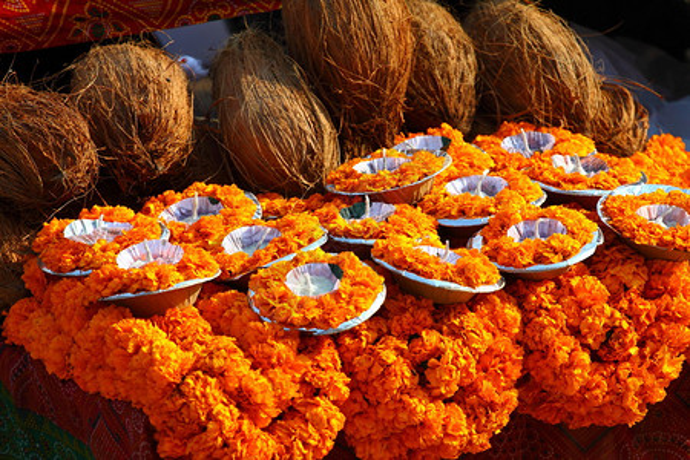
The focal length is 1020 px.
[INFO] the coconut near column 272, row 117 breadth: 9.5 centimeters.
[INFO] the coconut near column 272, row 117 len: 16.0 centimeters.
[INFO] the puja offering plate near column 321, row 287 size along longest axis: 9.7 centimeters.
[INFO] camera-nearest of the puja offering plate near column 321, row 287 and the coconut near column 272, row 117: The puja offering plate.
